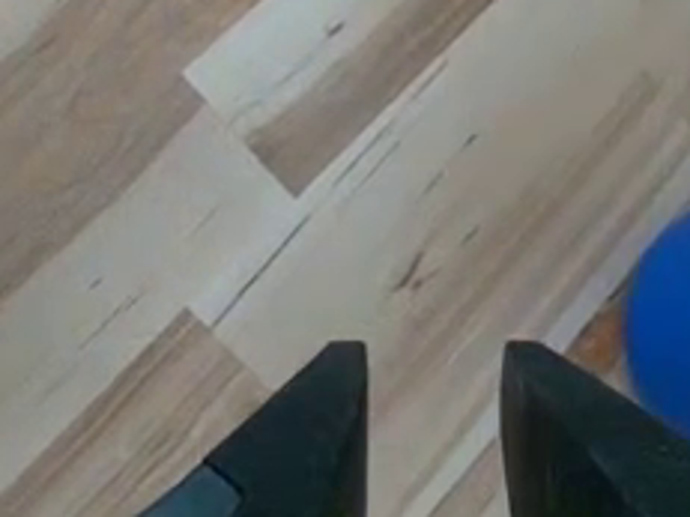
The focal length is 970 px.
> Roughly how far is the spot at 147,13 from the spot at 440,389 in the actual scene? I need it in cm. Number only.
12.8
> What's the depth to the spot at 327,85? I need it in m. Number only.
0.262
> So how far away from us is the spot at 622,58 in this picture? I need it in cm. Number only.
29.7
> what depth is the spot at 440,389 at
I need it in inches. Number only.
10.7
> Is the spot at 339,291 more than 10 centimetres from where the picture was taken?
Yes.
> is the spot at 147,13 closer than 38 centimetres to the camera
Yes.
